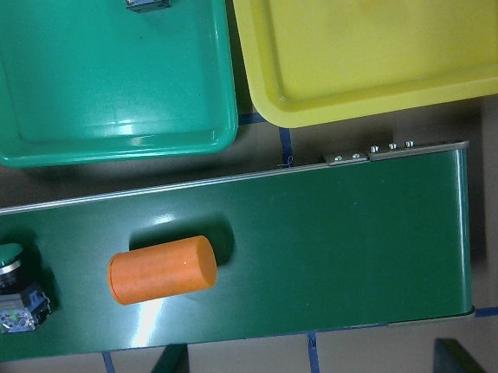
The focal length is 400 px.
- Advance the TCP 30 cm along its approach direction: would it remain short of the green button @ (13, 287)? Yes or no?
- no
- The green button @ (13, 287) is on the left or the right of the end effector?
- Left for the green button @ (13, 287).
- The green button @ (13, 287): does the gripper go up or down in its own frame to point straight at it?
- The gripper should go down.
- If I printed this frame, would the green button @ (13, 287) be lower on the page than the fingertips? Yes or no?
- No.
